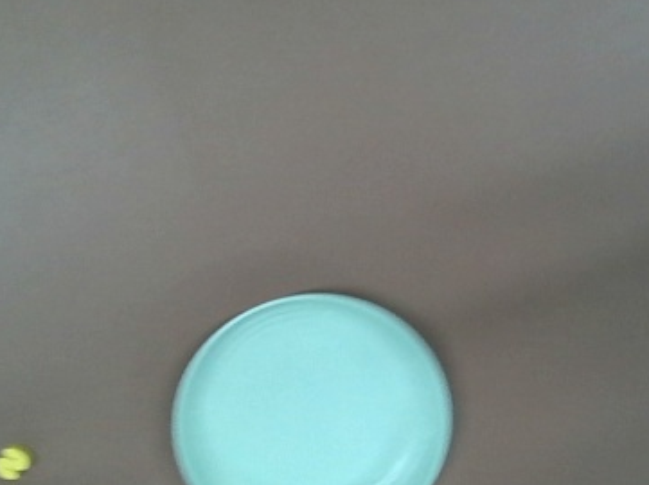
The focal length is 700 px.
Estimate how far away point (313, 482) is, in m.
0.54
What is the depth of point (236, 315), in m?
0.51
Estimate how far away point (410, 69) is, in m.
0.47
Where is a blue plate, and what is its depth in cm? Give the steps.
Location: (315, 415)
Endpoints: (187, 484), (436, 360)
Span in the image = √((436 − 187)² + (484 − 360)²) = 278 px
Actual span ≈ 20.2 cm
Depth = focal length × actual span / span in the image = 700 × 20.2 / 278 = 50.9 cm
